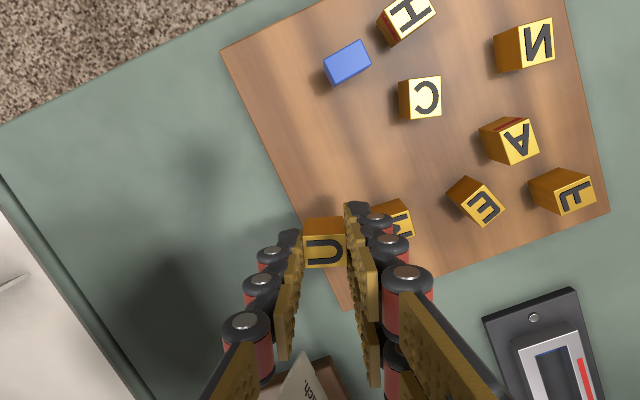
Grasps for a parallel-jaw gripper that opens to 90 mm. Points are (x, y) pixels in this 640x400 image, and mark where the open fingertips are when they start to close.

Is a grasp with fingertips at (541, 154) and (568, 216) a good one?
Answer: Yes

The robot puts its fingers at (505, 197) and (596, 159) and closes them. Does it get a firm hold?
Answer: Yes

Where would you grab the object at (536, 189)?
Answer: [[519, 203], [588, 172]]

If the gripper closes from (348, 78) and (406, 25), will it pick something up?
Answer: No

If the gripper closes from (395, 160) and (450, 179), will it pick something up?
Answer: No

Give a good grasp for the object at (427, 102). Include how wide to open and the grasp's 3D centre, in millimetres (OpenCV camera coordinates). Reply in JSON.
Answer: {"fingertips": [[381, 102], [449, 93]], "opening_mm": 41, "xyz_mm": [58, -62, 210]}

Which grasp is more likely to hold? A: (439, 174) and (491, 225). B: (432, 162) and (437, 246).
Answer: A

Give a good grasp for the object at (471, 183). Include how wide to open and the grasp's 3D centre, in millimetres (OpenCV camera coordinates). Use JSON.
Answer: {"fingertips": [[445, 218], [494, 174]], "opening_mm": 41, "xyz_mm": [98, -2, 226]}

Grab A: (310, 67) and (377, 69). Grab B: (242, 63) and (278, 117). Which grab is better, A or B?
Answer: A

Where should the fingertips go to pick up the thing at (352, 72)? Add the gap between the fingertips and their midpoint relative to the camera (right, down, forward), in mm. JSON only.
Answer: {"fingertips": [[329, 36], [358, 95]], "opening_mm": 37, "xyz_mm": [15, -79, 203]}

